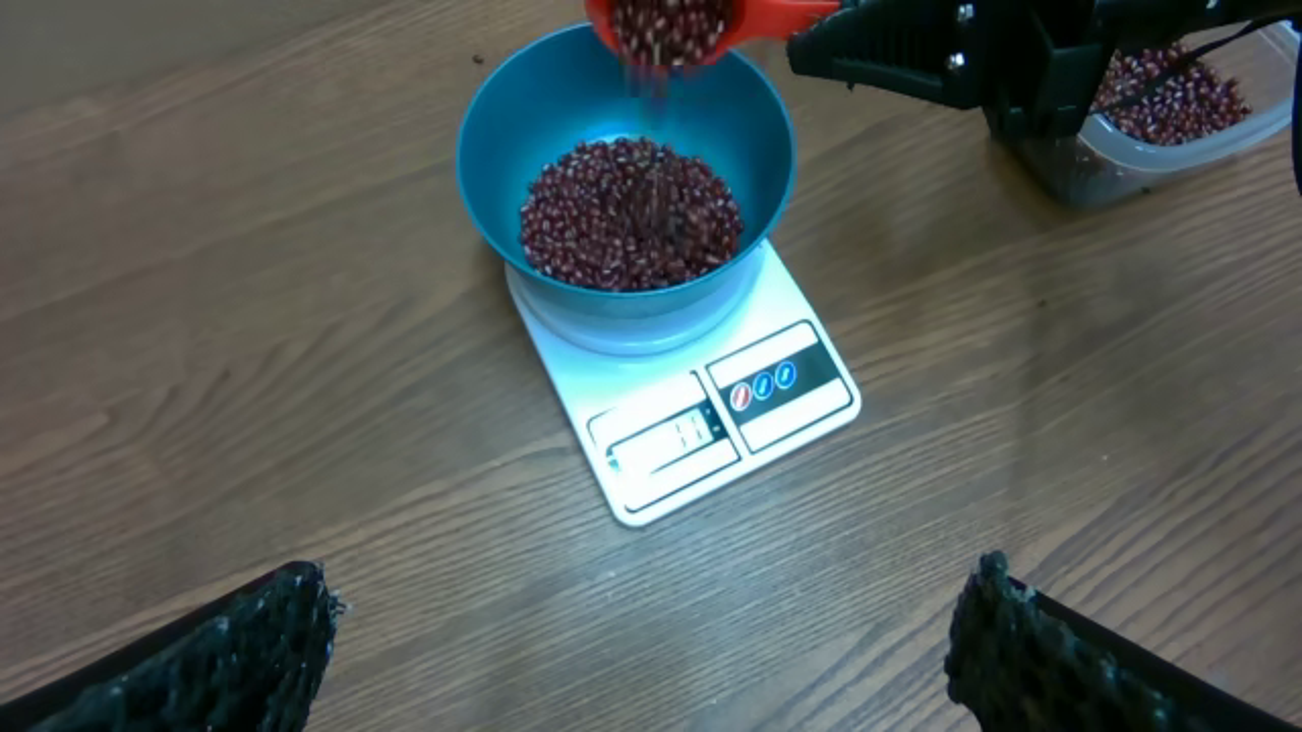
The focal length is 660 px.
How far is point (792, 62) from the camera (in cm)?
26.5
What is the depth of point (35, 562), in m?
0.35
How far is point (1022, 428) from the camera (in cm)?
38.0
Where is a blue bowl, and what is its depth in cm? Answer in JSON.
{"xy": [554, 102], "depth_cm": 37.3}
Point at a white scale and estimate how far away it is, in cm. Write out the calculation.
Pixel: (706, 387)
Edge pixels: (563, 402), (801, 291)
Size in the image = sqrt((801 - 563)^2 + (402 - 291)^2) = 263 px
Physical size ≈ 15.1 cm
Depth = focal length * physical size / size in the image = 660 * 15.1 / 263 = 37.9 cm
